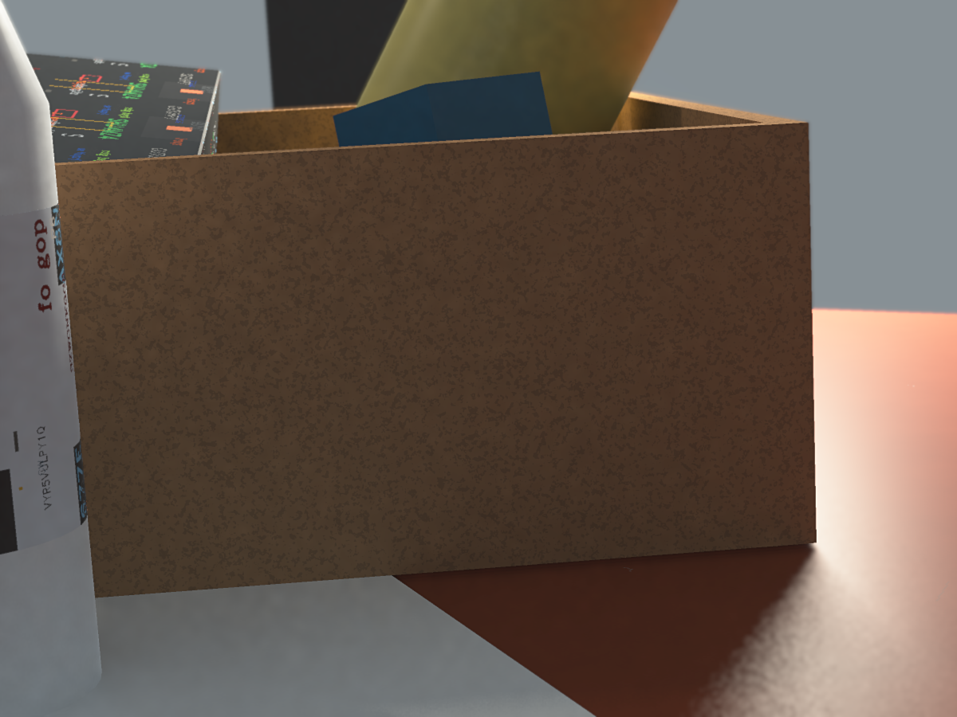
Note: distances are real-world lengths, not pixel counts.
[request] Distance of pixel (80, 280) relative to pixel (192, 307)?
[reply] ~3.1 centimetres
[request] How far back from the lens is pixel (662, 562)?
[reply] ~51.3 centimetres
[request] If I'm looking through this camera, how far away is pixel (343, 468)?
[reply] ~50.4 centimetres
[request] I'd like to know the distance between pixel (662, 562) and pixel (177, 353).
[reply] ~14.7 centimetres
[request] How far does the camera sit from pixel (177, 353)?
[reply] ~49.4 centimetres
